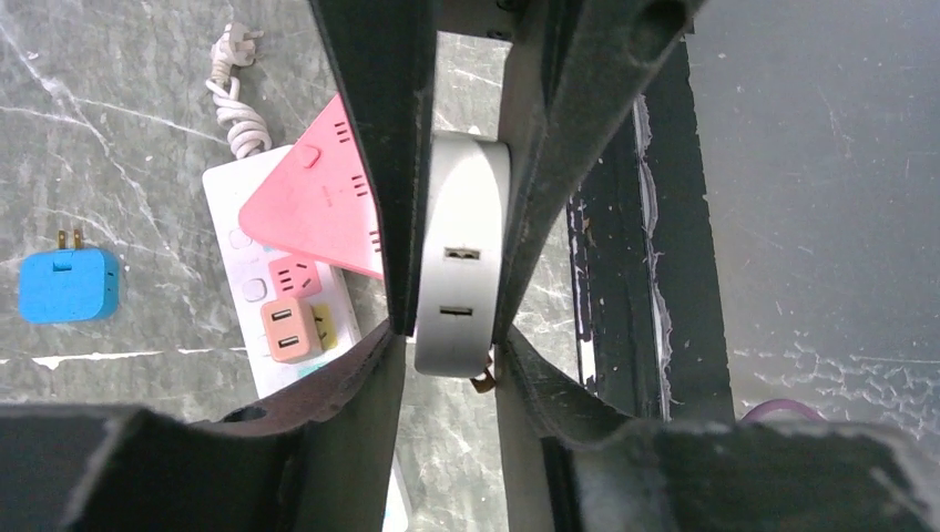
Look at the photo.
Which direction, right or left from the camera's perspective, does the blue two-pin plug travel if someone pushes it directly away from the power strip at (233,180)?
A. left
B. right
A
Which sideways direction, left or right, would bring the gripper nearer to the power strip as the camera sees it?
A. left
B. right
A
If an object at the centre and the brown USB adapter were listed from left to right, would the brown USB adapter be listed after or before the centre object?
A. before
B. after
A
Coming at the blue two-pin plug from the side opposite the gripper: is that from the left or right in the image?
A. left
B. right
A
